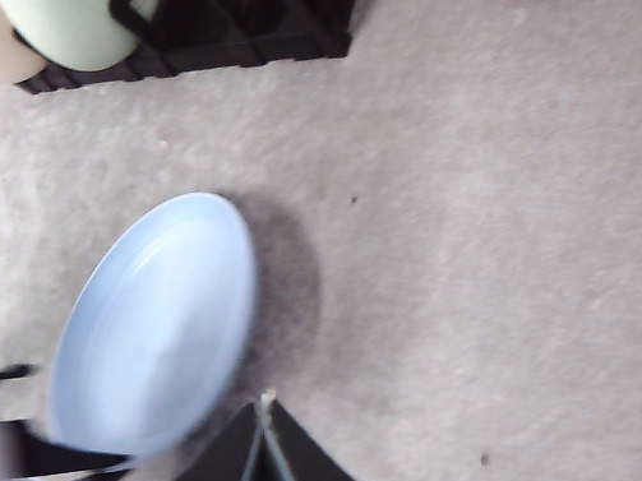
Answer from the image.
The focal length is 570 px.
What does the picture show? A gripper is at a tilted light blue plate above a mottled grey surface, with part of a black rack holding a pale green rounded item at the top.
does the gripper need to shift right to line up with the blue plate seen at (160, 319)
Yes or no? no
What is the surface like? Mottled grey, with dark specks
wrist cam: the rack seen at (229, 32) above or below the jaws' center line, how far
(Unit: m) up by 0.105 m
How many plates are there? There is one plate.
How far should the hand move laterally to line up with the rack seen at (229, 32) (m)? left by 0.025 m
